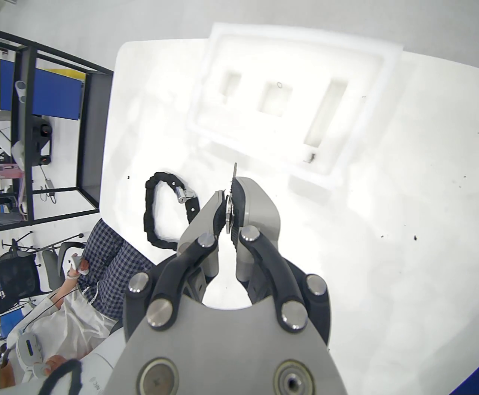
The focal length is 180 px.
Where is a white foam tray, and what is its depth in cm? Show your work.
Location: (292, 98)
Opposite edges: (261, 159), (311, 29)
Apparent size = sqrt((311 - 261)^2 + (159 - 29)^2) = 139 px
Physical size: about 20.7 cm
Distance from the camera = focal length * physical size / apparent size = 180 * 20.7 / 139 = 26.8 cm
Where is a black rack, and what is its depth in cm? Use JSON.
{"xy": [98, 78], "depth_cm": 92.8}
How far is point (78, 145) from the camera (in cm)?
109.4
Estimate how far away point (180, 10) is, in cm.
105.4
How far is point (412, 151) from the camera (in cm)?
23.7
